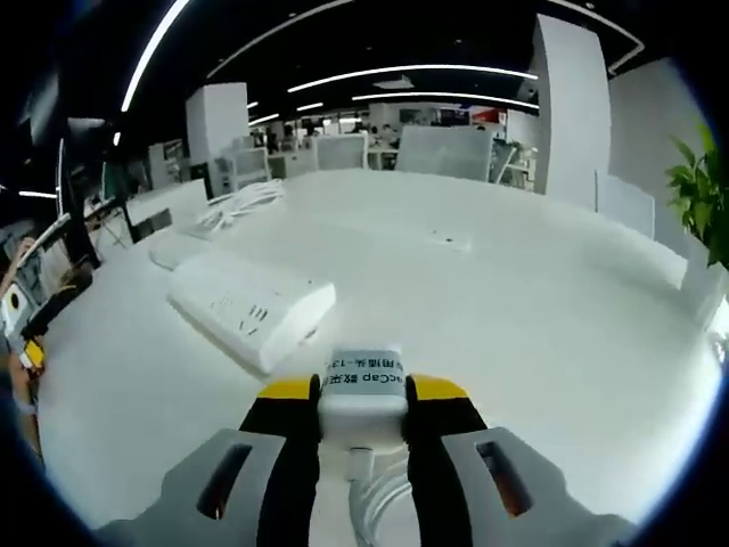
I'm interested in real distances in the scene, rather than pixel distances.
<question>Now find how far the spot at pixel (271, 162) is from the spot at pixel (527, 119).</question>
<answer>About 438.2 cm, straight-line.</answer>
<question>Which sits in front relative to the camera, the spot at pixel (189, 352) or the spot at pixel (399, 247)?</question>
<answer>The spot at pixel (189, 352).</answer>
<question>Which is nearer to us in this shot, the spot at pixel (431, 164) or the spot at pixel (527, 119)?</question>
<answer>The spot at pixel (431, 164), by the look of it.</answer>
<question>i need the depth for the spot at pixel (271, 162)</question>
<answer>The spot at pixel (271, 162) sits about 292.6 cm away.</answer>
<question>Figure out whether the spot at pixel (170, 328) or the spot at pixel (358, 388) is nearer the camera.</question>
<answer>That would be the spot at pixel (358, 388).</answer>
